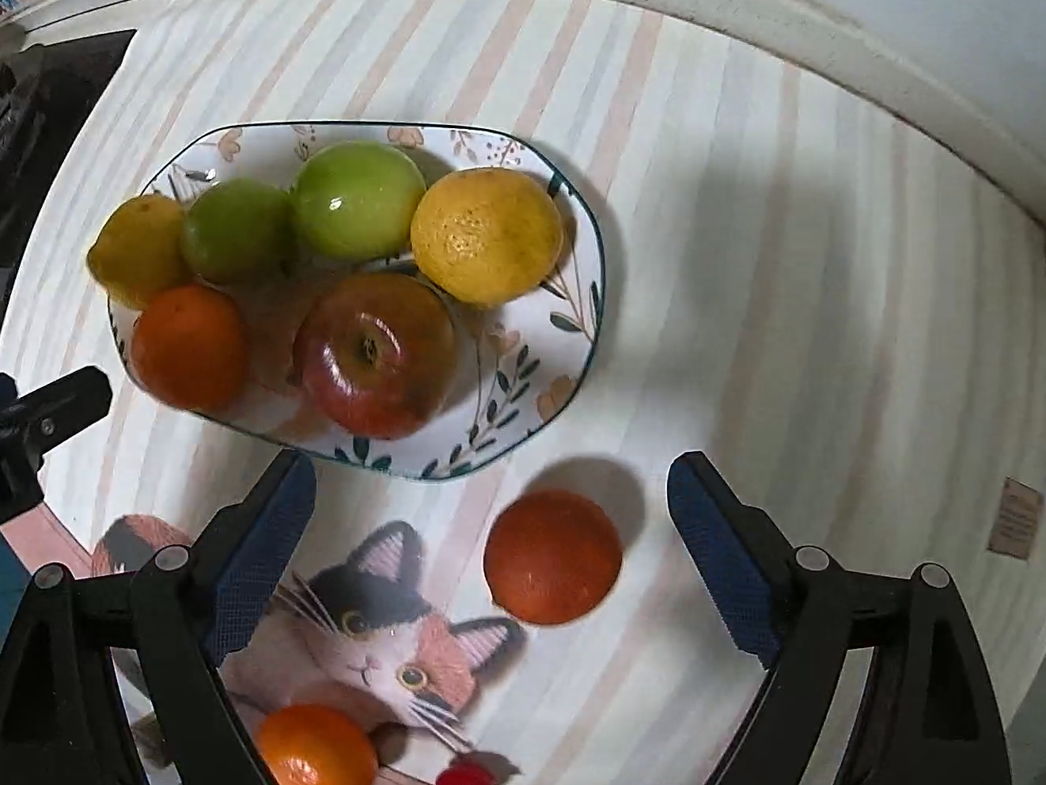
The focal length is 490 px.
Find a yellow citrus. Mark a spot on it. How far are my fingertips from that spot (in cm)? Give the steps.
Where the fingertips would meet: pixel (494, 458), depth: about 12.9 cm
Yellow citrus: pixel (486, 233), depth: about 17.3 cm
Ahead = object depth - fingertip depth = 17.3 - 12.9 = 4.4 cm
Right of the fingertips: about -0.3 cm
Down from the fingertips: about -6.8 cm
Distance = sqrt(ahead^2 + right^2 + down^2) = sqrt(4.4^2 + (-0.3)^2 + (-6.8)^2) = 8.1 cm
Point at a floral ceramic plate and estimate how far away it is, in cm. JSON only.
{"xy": [530, 351], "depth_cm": 20.9}
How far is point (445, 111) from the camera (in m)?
0.253
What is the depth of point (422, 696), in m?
0.193
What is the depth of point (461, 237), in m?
0.174
